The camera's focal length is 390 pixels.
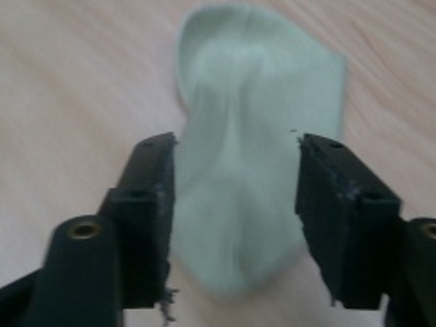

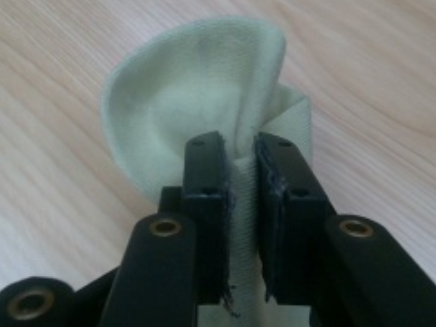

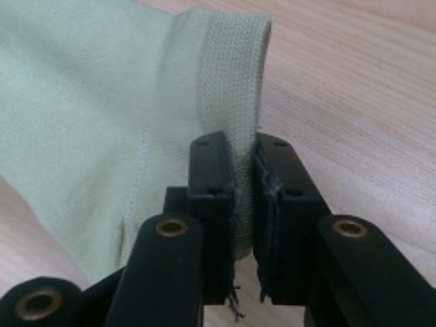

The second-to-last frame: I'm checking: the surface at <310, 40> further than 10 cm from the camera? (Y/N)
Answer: Y
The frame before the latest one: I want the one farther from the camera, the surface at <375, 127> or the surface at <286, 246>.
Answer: the surface at <375, 127>
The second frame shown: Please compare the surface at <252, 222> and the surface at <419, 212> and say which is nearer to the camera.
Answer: the surface at <252, 222>
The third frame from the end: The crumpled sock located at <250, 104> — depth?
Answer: 19 cm
